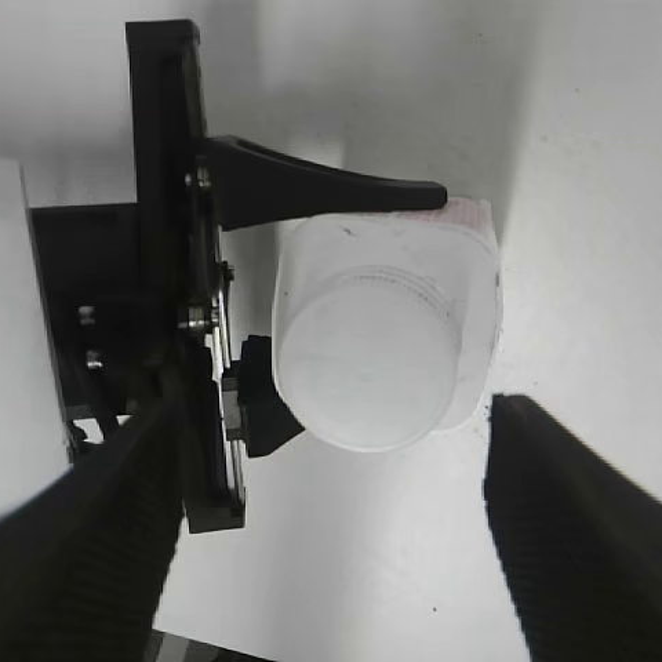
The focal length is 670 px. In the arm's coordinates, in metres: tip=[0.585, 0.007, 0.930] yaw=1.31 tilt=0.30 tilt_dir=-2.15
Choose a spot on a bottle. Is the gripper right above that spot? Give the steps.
Bottle: pixel (476, 295)
Going straight down, the gripper lands at: (366, 388)
Offset right in the image: about 0.019 m
Offset up in the image: about 0.013 m
Image right, in the arm's axes = (cos(yaw), sin(yaw)) = (cos(1.31), sin(1.31)) = (0.258, 0.966)
Image up, in the arm's axes = (-sin(yaw), cos(yaw)) = (-0.966, 0.258)
Move = offset right * image right + offset up * image up = 0.019 * (0.258, 0.966) + 0.013 * (-0.966, 0.258) = (-0.008, 0.022) m
New position = tip + move = (0.585, 0.007) + (-0.008, 0.022) = (0.577, 0.029) m
Distance to move = sqrt((-0.008)^2 + 0.022^2) = 0.023 m
Lined up (within 0.02 m)? 0.023 >= 0.02, so no
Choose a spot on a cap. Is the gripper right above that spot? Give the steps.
Cap: pixel (367, 352)
Going straight down, the gripper lands at: (366, 388)
Offset right in the image: about 0.000 m
Offset up in the image: about 0.008 m
Image right, in the arm's axes = (cos(yaw), sin(yaw)) = (cos(1.31), sin(1.31)) = (0.258, 0.966)
Image up, in the arm's axes = (-sin(yaw), cos(yaw)) = (-0.966, 0.258)
Move = offset right * image right + offset up * image up = 0.000 * (0.258, 0.966) + 0.008 * (-0.966, 0.258) = (-0.008, 0.002) m
New position = tip + move = (0.585, 0.007) + (-0.008, 0.002) = (0.577, 0.009) m
Distance to move = sqrt((-0.008)^2 + 0.002^2) = 0.008 m
Lined up (within 0.02 m)? 0.008 < 0.02, so yes
